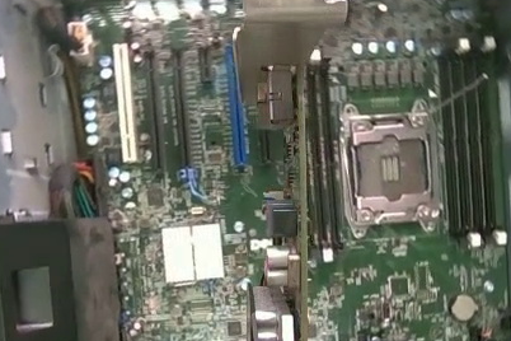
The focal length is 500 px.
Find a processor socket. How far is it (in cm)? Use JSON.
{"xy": [387, 149], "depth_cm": 38.7}
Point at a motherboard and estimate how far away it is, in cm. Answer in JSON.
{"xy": [409, 237], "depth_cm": 39.3}
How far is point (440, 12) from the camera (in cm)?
38.7
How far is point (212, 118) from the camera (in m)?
0.381
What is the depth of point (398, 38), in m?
0.386
